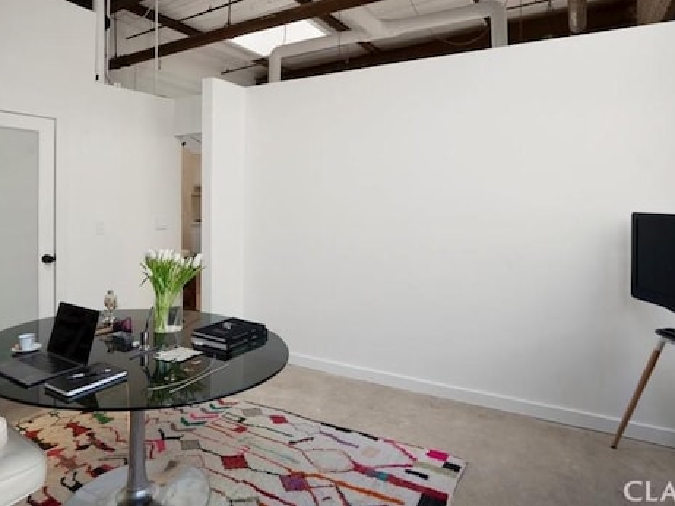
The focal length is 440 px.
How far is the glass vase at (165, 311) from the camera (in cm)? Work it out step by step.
Endpoints: (167, 293), (167, 333)
Actual size ≈ 20.3 cm
Apparent size = 333 − 293 = 40 px
Depth = focal length × actual size ÷ apparent size = 440 × 20.3 ÷ 40 = 223.3 cm
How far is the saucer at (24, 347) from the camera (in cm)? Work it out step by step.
Endpoints: (11, 347), (42, 345)
Actual size ≈ 14.2 cm
Apparent size = √((42 − 11)² + (347 − 345)²) = 31 px
Depth = focal length × actual size ÷ apparent size = 440 × 14.2 ÷ 31 = 201.5 cm
